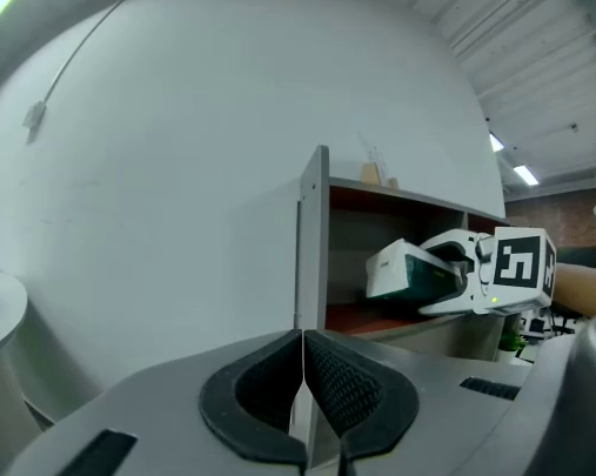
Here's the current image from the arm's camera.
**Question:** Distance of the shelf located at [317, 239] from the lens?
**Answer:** Approximately 22.6 centimeters.

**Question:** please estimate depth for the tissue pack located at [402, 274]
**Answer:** Approximately 21.4 centimeters.

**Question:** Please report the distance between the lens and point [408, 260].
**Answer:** Approximately 21.8 centimeters.

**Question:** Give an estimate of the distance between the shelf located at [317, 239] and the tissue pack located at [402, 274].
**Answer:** Approximately 12.4 centimeters.

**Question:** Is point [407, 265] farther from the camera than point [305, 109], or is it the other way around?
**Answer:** Point [305, 109].

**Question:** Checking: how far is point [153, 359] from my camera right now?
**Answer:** Approximately 28.1 centimeters.

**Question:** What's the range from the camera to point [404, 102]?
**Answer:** Approximately 42.4 centimeters.

